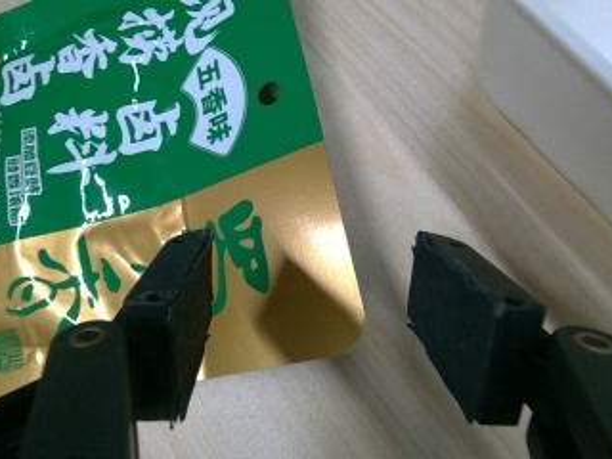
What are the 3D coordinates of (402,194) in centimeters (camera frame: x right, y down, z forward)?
(3.0, -1.1, 13.2)

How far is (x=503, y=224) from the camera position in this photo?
126 mm

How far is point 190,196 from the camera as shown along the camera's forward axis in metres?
0.139

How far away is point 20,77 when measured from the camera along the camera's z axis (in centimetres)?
15.6

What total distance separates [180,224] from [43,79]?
0.275 ft

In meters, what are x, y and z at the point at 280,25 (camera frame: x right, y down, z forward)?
(-0.009, -0.071, 0.144)

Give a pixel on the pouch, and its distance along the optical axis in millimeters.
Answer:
(287, 278), 124 millimeters

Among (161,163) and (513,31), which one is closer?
(513,31)

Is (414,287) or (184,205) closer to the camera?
(414,287)

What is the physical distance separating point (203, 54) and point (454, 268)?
0.116 metres

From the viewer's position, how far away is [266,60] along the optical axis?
0.464ft

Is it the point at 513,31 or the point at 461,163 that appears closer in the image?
the point at 513,31

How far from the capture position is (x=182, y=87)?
146mm

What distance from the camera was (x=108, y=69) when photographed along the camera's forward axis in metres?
0.150

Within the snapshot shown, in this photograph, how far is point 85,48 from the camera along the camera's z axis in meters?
0.153

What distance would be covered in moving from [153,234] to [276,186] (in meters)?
0.046

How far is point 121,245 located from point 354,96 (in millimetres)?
95

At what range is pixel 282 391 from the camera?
0.420 ft
